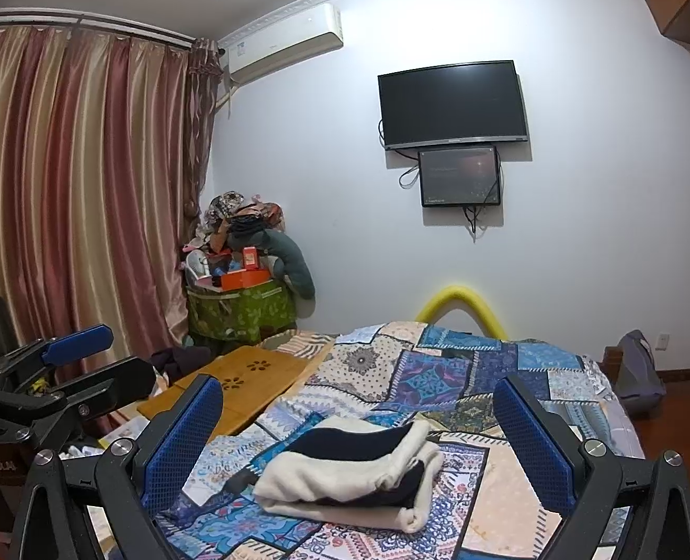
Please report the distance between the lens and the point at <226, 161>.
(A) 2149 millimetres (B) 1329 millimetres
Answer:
(A)
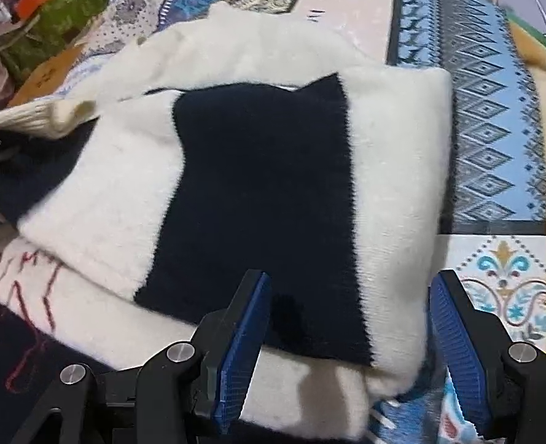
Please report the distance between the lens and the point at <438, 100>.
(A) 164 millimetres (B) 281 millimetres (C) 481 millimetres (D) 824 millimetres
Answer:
(A)
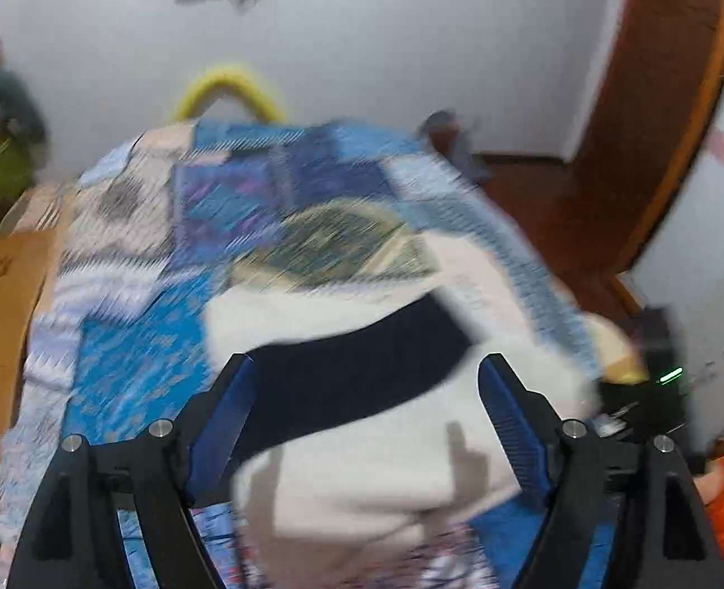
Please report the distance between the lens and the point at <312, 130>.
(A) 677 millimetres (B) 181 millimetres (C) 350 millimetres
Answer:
(A)
